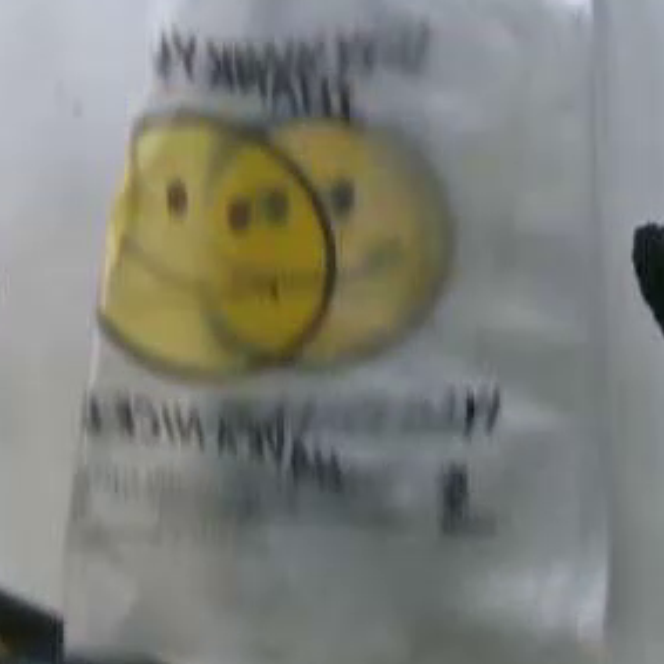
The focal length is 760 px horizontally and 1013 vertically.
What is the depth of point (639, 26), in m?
0.376
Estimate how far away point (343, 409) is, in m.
0.449
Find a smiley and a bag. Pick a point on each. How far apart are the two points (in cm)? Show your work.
Smiley: at (381, 193), depth ≈ 43.5 cm
Bag: at (339, 423), depth ≈ 44.9 cm
Difference in the image plane ≈ 10.4 cm
Depth difference = 44.9 - 43.5 = 1.4 cm
Total distance = √(difference in the image plane² + depth difference²) = √(10.4² + 1.4²) = 10.5 cm
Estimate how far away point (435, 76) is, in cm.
41.3
